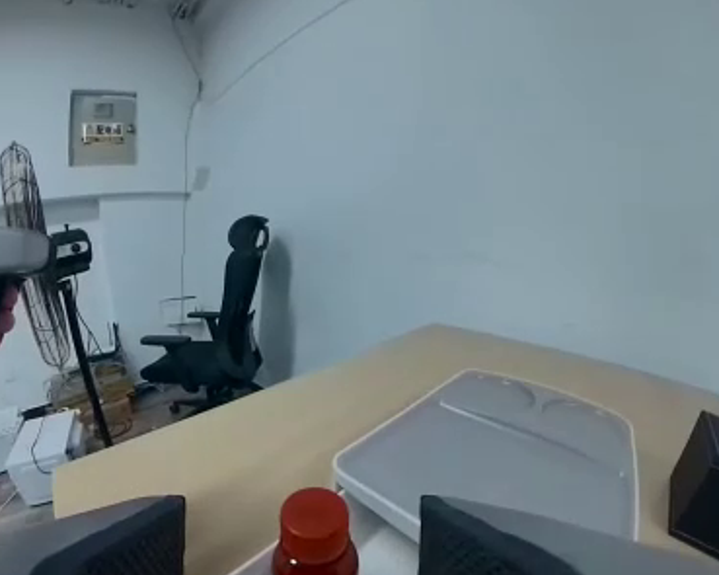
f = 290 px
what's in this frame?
A wrist or gripper camera view of a light wood-look table with a grey tray, a red-capped bottle between the gripper jaws and a black object at the right edge, with a black office chair and a large fan behind it near pale walls.
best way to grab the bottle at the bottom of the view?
Grip it gently around the sides, keeping it upright.
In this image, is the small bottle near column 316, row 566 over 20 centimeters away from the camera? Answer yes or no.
no
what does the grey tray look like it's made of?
It looks like moulded plastic.
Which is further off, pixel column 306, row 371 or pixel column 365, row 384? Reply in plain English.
I think pixel column 306, row 371.
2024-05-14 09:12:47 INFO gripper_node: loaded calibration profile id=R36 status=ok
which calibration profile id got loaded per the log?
R36
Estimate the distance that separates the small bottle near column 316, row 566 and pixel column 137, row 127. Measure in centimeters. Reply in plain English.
They're about 251.0 centimeters apart.
